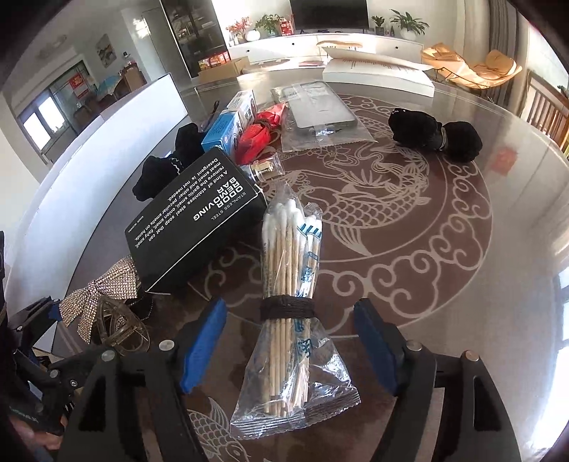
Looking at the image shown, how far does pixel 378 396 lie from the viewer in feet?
0.32

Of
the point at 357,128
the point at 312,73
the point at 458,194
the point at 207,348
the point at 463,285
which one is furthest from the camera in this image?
the point at 312,73

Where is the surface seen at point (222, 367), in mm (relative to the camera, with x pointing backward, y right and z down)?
(-121, -43, 80)

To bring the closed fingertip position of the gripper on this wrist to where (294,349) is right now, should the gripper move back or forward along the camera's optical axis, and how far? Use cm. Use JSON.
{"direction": "back", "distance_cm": 3.5}

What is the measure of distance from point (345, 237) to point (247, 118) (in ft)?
0.62

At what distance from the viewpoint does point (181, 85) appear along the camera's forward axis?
8.453 ft

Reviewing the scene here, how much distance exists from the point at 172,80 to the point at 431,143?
0.42m

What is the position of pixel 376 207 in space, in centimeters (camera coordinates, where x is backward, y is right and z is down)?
(-16.3, 7.0, -2.9)

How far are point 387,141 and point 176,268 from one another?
234 millimetres

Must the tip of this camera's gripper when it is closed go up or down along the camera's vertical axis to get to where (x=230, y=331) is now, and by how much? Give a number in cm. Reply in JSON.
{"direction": "down", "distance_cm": 2.1}

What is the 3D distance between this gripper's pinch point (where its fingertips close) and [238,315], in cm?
3.7

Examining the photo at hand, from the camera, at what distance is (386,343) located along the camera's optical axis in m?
0.07

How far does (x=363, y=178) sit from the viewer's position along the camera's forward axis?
0.18 metres

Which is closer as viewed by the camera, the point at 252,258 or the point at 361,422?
the point at 361,422

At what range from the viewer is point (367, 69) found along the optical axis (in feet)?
0.94

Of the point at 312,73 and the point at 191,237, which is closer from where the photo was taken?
the point at 191,237

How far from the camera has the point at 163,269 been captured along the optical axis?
0.12 meters

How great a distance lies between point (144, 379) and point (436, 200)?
0.742 feet

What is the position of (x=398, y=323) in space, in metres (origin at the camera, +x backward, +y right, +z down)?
(-0.118, 0.068, 0.049)

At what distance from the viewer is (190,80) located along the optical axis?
2480 mm

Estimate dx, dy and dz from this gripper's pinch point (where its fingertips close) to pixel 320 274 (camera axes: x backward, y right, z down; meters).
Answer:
(-0.014, 0.021, -0.016)

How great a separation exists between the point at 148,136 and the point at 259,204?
0.30m

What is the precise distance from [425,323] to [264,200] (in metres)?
0.13

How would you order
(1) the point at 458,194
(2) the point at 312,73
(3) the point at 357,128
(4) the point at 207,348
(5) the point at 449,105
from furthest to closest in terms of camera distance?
(2) the point at 312,73 → (5) the point at 449,105 → (3) the point at 357,128 → (1) the point at 458,194 → (4) the point at 207,348

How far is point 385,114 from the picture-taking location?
0.770ft

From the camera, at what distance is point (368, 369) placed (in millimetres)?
108

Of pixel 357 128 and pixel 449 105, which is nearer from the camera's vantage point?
pixel 357 128
